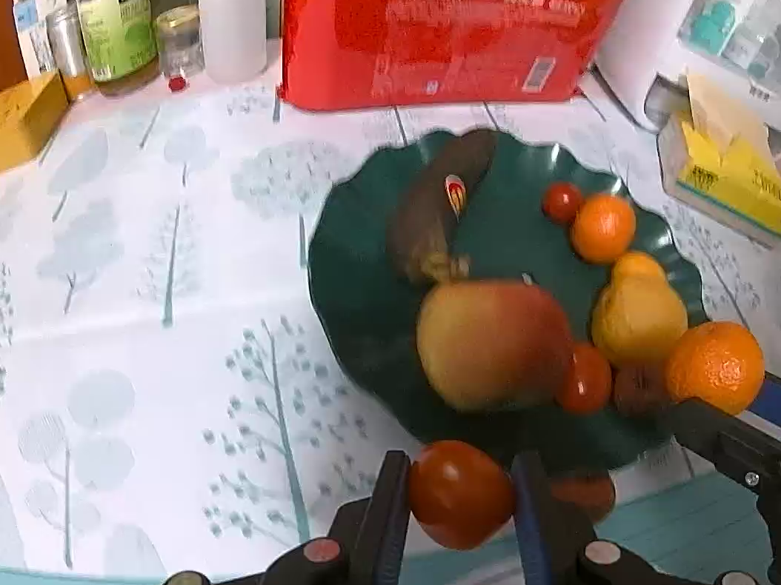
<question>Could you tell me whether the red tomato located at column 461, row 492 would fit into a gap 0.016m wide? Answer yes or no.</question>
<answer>No</answer>
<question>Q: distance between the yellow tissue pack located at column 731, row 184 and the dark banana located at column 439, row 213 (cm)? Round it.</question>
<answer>Around 27cm</answer>
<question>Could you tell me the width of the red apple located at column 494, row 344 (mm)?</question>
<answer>Around 67mm</answer>
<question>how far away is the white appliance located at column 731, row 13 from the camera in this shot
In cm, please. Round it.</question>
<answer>Around 33cm</answer>
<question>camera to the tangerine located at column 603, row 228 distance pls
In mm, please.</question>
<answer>Around 254mm</answer>
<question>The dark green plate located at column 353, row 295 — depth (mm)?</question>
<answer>Around 223mm</answer>
